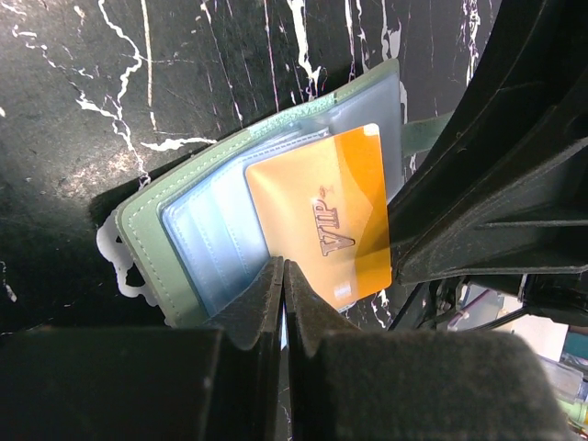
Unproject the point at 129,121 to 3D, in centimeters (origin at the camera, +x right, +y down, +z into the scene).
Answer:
(-4.4, -2.8, 9.9)

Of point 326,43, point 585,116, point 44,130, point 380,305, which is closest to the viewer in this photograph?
point 44,130

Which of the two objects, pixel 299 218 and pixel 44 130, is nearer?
pixel 44 130

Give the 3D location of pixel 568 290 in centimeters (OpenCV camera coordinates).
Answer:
(25.6, 6.1, 32.3)

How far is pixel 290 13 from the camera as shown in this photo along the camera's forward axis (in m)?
0.136

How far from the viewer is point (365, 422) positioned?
29 millimetres

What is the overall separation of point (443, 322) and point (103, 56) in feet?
1.303

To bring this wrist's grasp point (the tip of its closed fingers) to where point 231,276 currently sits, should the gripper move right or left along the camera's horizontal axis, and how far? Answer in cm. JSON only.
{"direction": "left", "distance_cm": 1.8}

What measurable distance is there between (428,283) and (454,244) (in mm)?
229

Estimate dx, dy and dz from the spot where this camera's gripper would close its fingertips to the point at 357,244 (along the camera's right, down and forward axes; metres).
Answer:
(0.033, -0.009, 0.009)

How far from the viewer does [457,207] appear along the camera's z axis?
0.136 metres

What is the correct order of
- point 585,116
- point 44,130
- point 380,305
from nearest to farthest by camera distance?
1. point 44,130
2. point 585,116
3. point 380,305

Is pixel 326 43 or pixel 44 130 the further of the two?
pixel 326 43

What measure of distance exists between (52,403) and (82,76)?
0.085 m

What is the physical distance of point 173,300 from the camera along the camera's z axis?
0.113 metres

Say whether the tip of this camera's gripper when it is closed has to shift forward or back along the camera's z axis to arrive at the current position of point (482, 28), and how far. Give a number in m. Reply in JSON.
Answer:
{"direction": "forward", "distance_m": 0.152}

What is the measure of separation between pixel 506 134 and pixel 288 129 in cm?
8.9

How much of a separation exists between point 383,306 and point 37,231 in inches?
9.11

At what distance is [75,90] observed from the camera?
0.088m

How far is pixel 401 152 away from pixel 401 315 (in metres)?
0.178

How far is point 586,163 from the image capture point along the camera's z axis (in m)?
0.134

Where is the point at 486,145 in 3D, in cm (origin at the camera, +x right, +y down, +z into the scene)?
(8.2, -3.2, 14.7)

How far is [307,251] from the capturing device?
0.497 feet

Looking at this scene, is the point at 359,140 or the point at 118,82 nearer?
the point at 118,82

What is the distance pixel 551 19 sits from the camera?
0.125 metres

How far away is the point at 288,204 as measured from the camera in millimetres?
138

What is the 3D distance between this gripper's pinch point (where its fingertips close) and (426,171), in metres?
0.073
